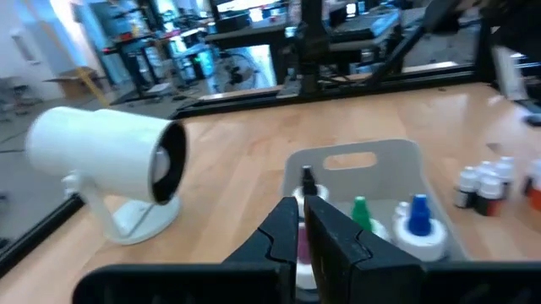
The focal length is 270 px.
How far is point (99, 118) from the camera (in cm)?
31.2
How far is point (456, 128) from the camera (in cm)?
43.8
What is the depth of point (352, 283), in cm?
6.0
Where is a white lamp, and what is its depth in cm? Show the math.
Pixel: (101, 165)
Edges: (97, 217), (110, 109)
Size in the image = √((110 − 97)² + (217 − 109)²) = 109 px
Physical size ≈ 12.9 cm
Depth = focal length × physical size ÷ size in the image = 270 × 12.9 ÷ 109 = 32.0 cm
